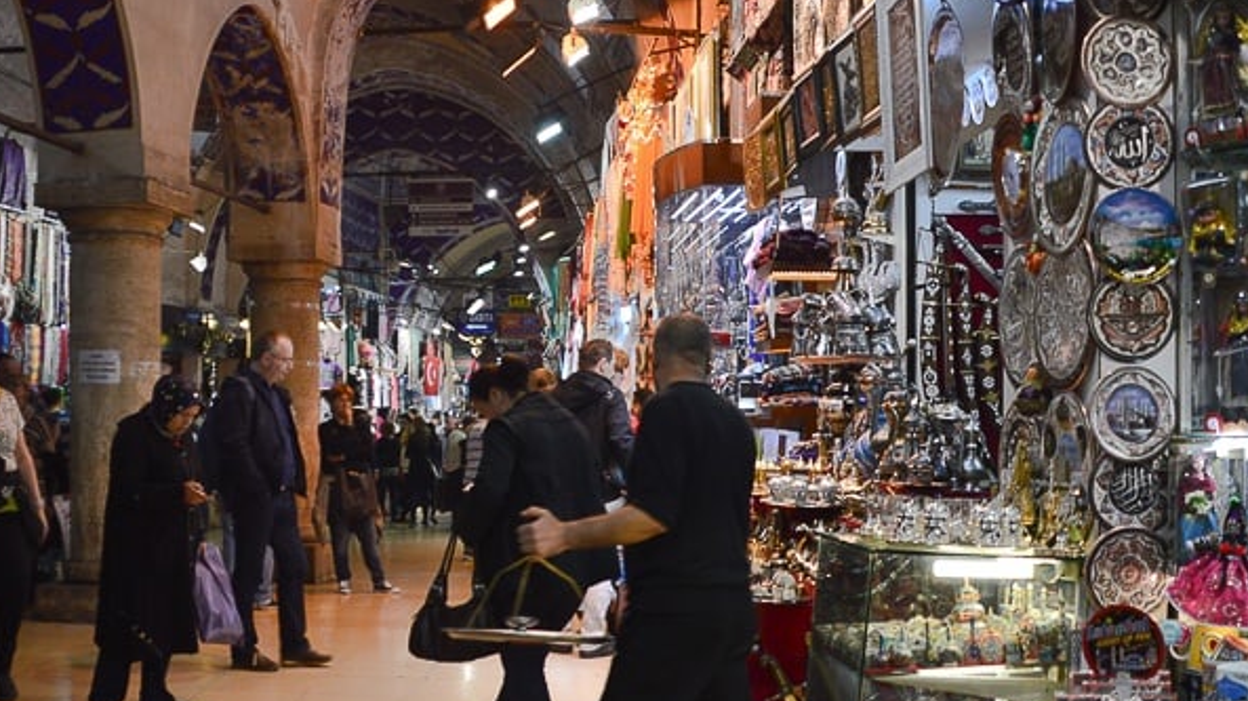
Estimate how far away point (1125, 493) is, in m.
3.51
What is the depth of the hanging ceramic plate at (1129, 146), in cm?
346.7
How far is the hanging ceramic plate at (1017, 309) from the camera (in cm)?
406.2
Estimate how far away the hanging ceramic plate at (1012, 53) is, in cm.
411.1
